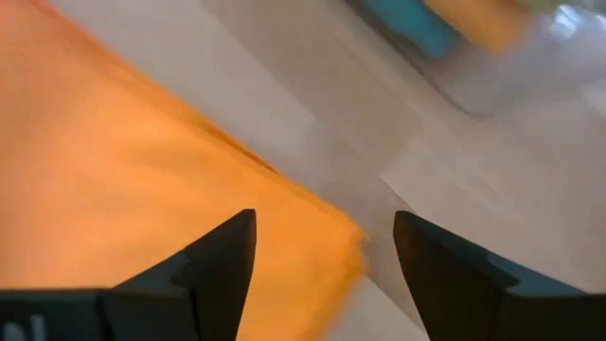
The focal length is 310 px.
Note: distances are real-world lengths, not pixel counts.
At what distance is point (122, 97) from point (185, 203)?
0.072 m

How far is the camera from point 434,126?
0.644 ft

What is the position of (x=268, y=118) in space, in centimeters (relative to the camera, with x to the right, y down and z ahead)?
(-2.2, -3.1, 18.6)

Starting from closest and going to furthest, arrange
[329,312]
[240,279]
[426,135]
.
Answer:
[240,279] → [329,312] → [426,135]

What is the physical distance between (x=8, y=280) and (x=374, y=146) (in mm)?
210

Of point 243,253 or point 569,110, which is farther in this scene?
point 569,110

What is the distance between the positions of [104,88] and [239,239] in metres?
0.155

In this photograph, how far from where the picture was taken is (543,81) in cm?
21.1

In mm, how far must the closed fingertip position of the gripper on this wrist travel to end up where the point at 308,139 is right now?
86

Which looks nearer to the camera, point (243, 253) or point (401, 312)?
point (243, 253)

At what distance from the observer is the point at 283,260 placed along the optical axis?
172 millimetres

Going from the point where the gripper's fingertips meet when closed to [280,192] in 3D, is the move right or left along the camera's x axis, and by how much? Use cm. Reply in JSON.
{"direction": "left", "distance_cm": 2.4}

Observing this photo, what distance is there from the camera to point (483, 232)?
0.618ft

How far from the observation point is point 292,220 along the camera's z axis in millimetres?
176

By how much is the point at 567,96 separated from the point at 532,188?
7.4cm

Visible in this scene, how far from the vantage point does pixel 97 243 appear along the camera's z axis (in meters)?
0.164

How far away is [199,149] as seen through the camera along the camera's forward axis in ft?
0.578

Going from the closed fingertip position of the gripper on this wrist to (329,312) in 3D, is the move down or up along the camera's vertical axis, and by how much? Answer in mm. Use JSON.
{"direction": "down", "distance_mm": 60}

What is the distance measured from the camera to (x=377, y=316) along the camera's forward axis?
0.174 m

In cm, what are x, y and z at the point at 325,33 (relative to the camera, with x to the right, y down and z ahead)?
(1.3, -8.9, 19.9)

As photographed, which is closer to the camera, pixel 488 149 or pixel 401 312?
pixel 401 312

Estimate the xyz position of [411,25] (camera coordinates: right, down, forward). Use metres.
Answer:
(0.063, -0.085, 0.179)

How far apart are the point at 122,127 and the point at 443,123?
194 mm

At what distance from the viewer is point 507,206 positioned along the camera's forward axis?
0.193 m

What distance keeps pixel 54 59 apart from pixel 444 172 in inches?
9.55

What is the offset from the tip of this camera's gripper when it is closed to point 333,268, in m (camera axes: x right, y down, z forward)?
(0.006, 0.037, 0.065)

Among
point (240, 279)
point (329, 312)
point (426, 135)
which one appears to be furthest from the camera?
point (426, 135)
